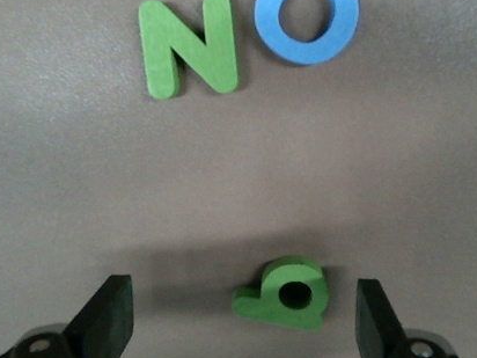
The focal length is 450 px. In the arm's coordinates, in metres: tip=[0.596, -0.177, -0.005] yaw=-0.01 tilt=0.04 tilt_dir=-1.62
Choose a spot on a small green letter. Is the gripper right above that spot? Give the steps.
Small green letter: at (285, 291)
Where the gripper would land: (244, 305)
Offset right in the image ≈ 0.015 m
Offset up in the image ≈ 0.006 m
Image right, in the arm's axes = (cos(yaw), sin(yaw)) = (cos(-0.01), sin(-0.01)) = (1.000, -0.010)
Image up, in the arm's axes = (-sin(yaw), cos(yaw)) = (0.010, 1.000)
Move = offset right * image right + offset up * image up = 0.015 * (1.000, -0.010) + 0.006 * (0.010, 1.000) = (0.015, 0.006) m
Goal = tip + move = (0.596, -0.177) + (0.015, 0.006) = (0.611, -0.171) m
Distance to move = sqrt(0.015^2 + 0.006^2) = 0.016 m
Lined up (within 0.02 m)? 0.016 < 0.02, so yes
